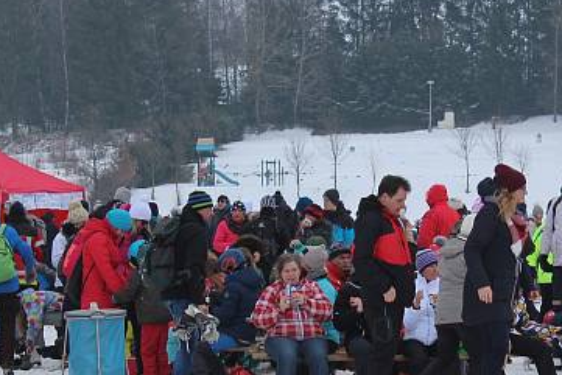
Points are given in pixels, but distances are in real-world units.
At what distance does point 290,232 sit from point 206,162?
55798mm

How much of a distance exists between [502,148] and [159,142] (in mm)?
15034

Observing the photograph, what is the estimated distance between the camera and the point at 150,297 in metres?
13.1

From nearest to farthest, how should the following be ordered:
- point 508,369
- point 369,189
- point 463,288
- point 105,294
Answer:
point 463,288, point 105,294, point 508,369, point 369,189

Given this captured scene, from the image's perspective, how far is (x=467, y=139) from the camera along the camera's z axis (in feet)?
253

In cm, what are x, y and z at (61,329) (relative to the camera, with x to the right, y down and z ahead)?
(-198, 128, 1571)

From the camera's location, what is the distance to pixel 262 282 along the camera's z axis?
1299cm

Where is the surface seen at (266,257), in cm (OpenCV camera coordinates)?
(-12, 61, 1497)

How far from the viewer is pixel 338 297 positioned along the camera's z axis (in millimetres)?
12386

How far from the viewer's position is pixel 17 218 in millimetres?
17320

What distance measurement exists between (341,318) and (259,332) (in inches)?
32.4

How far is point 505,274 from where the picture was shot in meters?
11.0

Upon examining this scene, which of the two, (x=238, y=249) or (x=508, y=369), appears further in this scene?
(x=508, y=369)

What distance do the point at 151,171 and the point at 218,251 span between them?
177 feet

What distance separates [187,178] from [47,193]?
152 ft

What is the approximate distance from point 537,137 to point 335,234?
61.3 m

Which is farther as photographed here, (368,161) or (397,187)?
(368,161)

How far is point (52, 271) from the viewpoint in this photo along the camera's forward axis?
60.6 feet

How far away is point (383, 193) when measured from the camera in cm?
1159

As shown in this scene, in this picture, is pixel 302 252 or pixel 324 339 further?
pixel 302 252

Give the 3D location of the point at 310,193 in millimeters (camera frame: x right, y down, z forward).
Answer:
(1164, 245, 68072)

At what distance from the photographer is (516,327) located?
1275 centimetres

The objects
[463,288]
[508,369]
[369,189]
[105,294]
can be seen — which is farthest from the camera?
[369,189]
